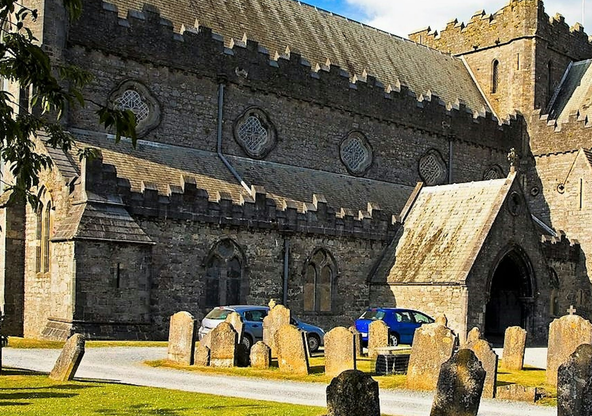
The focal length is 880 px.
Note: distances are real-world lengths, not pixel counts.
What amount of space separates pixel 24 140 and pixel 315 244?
71.6ft

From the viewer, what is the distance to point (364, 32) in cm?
3781

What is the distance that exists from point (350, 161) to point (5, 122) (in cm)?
2749

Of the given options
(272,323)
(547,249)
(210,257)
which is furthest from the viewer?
(547,249)

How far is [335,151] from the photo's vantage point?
107ft

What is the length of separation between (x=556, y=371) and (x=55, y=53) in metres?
17.1

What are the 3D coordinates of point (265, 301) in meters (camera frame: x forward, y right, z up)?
(26.71, -0.90, -2.78)

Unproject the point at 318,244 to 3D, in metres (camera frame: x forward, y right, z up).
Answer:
(28.19, 0.73, -1.15)

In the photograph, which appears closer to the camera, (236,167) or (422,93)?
(236,167)

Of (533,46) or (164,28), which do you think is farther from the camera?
(533,46)

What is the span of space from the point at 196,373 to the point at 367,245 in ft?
42.5

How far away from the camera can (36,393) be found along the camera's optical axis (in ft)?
43.3

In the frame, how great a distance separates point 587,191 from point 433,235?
9539 mm

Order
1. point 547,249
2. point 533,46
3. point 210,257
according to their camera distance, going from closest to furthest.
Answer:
point 210,257
point 547,249
point 533,46

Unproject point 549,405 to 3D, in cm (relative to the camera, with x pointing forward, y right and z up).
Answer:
(1384, 401, -313)

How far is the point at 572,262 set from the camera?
3331 cm

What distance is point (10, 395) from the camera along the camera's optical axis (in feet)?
42.8

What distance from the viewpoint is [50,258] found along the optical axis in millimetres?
24474

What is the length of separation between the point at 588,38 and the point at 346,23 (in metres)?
13.4

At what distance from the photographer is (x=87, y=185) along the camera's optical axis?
23536mm

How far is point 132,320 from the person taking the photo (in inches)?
936

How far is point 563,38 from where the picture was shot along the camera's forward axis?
41.0 metres
